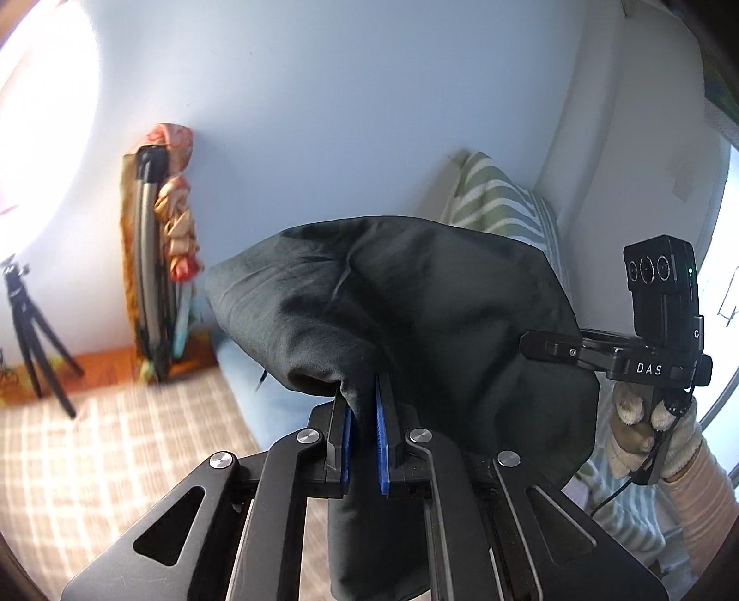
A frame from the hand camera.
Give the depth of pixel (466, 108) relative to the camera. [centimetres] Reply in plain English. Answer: In this image, the depth of pixel (466, 108) is roughly 45.0 centimetres.
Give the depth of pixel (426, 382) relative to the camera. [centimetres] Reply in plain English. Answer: In this image, the depth of pixel (426, 382) is roughly 17.7 centimetres.
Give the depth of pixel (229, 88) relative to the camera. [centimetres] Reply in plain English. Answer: In this image, the depth of pixel (229, 88) is roughly 22.4 centimetres.
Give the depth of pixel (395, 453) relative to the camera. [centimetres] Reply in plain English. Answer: In this image, the depth of pixel (395, 453) is roughly 7.5 centimetres.
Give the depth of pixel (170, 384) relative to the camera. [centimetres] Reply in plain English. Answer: In this image, the depth of pixel (170, 384) is roughly 31.5 centimetres.
